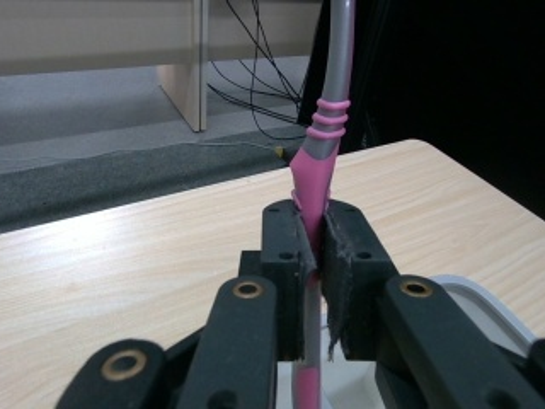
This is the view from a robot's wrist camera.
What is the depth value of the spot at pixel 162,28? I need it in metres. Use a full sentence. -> In camera coordinates, the spot at pixel 162,28 has a depth of 1.373 metres.
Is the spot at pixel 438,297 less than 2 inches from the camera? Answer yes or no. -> no
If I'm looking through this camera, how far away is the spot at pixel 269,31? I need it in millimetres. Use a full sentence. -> The camera is separated from the spot at pixel 269,31 by 1564 millimetres.
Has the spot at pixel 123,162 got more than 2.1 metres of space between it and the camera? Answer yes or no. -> no
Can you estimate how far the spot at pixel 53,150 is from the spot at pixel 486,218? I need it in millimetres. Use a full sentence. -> From the spot at pixel 486,218 to the spot at pixel 53,150 it is 1546 millimetres.
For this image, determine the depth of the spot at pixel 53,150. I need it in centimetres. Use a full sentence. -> The z-distance from the camera to the spot at pixel 53,150 is 146.9 centimetres.
